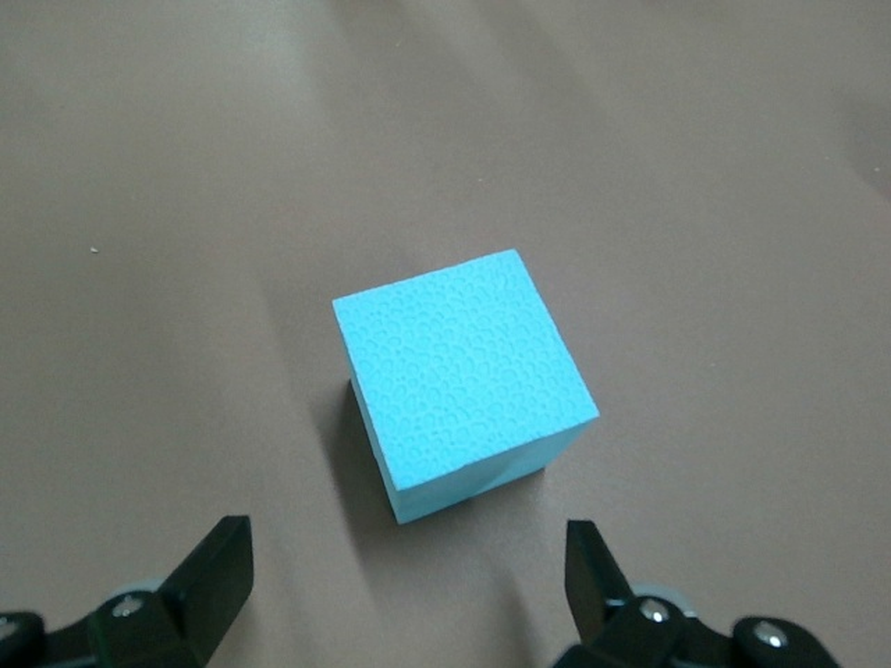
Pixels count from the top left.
alignment offset from the gripper axis to the block at (468,383) (metres; positive means right and down) = 0.02, -0.05
sensor-to-block at (468,383) distance (metres) = 0.15
